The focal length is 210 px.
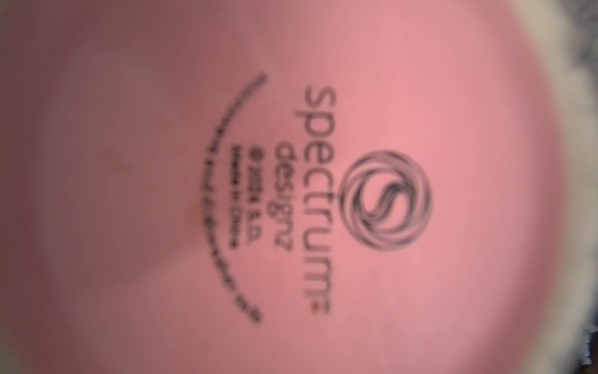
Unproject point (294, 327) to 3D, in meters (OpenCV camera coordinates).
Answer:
(-0.001, 0.045, 0.072)

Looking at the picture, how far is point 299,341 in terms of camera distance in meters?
0.07

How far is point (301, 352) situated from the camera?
0.214ft

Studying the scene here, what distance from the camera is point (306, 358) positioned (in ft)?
0.20

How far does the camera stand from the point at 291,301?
2.83 inches

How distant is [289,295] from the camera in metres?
0.07

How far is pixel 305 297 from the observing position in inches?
2.86

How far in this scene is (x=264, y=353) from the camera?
6.8cm

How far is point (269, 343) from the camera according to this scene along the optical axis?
68 mm

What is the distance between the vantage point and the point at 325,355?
7.2cm
